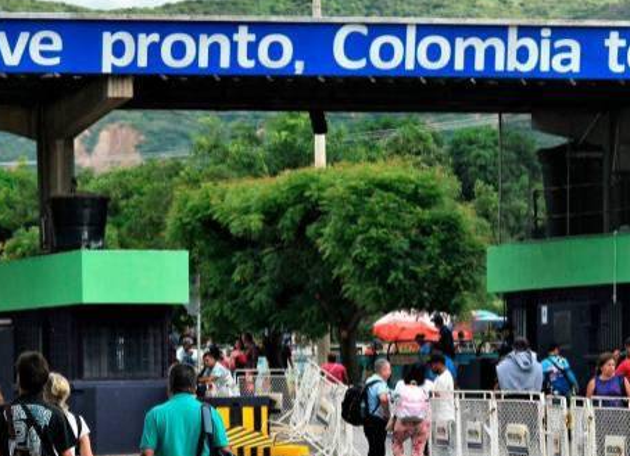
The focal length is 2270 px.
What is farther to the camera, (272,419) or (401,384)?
(272,419)

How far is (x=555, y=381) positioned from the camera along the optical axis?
2809cm

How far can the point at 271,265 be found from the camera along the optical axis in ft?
202

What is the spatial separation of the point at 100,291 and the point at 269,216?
27.1 meters

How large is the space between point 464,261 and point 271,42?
1018 inches

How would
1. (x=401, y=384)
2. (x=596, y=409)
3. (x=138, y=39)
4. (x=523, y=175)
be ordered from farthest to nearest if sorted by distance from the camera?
(x=523, y=175) → (x=138, y=39) → (x=401, y=384) → (x=596, y=409)

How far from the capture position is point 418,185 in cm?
5955

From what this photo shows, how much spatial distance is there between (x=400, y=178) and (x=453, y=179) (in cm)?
431

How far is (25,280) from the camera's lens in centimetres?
3705

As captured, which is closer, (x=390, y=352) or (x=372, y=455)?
(x=372, y=455)

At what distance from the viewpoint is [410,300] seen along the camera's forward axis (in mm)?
58868

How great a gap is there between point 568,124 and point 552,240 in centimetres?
204

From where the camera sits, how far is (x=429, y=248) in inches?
2311

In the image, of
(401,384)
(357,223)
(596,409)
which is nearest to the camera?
(596,409)

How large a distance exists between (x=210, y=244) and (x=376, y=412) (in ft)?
124

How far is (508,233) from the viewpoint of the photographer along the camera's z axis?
4139cm

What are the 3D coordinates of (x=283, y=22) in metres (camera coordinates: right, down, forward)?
(-0.46, -3.05, 33.85)

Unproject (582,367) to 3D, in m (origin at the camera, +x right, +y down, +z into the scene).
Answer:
(4.42, 2.32, 37.53)

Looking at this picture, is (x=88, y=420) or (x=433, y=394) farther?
(x=88, y=420)

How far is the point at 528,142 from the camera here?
40481 mm

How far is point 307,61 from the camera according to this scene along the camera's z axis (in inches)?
1342

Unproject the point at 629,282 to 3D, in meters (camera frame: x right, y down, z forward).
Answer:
(5.04, 0.87, 36.40)

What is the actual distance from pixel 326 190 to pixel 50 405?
4597 cm
